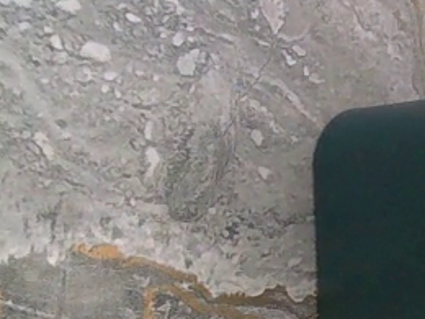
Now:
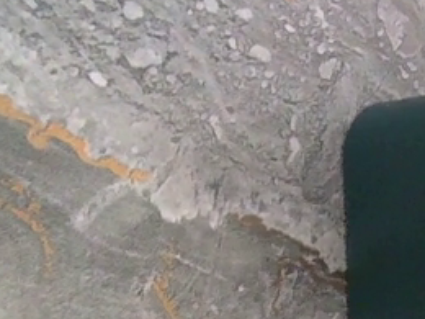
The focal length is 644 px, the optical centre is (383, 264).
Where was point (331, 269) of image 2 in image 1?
[213, 294]
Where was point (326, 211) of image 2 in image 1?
[201, 229]
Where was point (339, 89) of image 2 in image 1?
[205, 85]
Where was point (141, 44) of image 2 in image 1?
out of view
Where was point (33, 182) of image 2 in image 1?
out of view
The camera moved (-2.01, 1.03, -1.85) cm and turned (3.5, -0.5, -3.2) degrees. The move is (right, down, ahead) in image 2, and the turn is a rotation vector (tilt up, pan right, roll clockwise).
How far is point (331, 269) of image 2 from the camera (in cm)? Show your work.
Same point in image 1: (213, 294)
Lens distortion: small
With the camera's turn undone = (213, 294) rotated by (-3.5, 0.5, 3.2) degrees = (216, 324)
Parallax in x = 216 - 331 = -115 px
Pixels from centre = 216 - 383 = -167 px
Depth = (focal length · move right - pixels from centre · move ahead) / parallax = (644 · (-2.01) - (-167) · (-1.85)) / (-115) = (-1294.44 - 308.95) / (-115) = -1603.39 / (-115) = 13.9 cm
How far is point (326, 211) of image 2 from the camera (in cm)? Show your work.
Same point in image 1: (201, 229)
Lens distortion: small
With the camera's turn undone = (201, 229) rotated by (-3.5, 0.5, 3.2) degrees = (209, 258)
Parallax in x = 209 - 326 = -117 px
Pixels from centre = 209 - 383 = -174 px
Depth = (focal length · move right - pixels from centre · move ahead) / parallax = (644 · (-2.01) - (-174) · (-1.85)) / (-117) = (-1294.44 - 321.9) / (-117) = -1616.34 / (-117) = 13.8 cm
